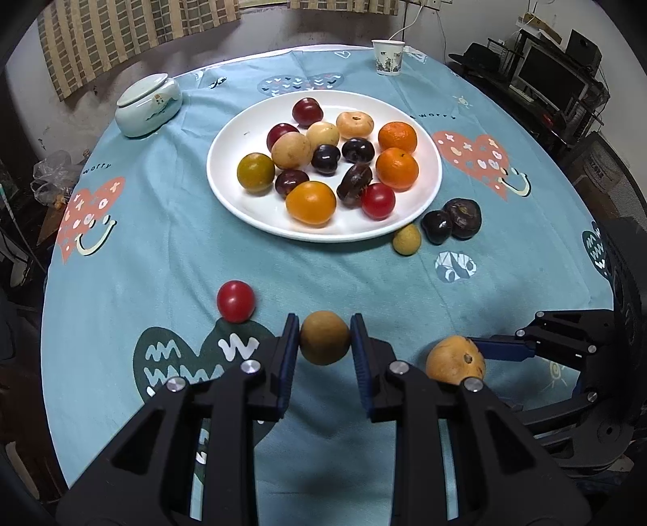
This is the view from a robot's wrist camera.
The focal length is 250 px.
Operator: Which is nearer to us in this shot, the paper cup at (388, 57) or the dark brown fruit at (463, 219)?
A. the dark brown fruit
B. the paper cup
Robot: A
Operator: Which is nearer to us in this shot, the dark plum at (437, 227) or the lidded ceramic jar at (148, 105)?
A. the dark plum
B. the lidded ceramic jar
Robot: A
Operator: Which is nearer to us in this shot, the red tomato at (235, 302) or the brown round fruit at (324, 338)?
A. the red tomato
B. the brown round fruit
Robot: B
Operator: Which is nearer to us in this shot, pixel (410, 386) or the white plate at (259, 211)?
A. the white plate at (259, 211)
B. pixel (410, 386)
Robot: B
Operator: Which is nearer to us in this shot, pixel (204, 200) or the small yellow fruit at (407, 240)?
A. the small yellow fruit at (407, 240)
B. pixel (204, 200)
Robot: A
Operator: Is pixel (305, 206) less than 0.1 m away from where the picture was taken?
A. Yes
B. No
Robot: B
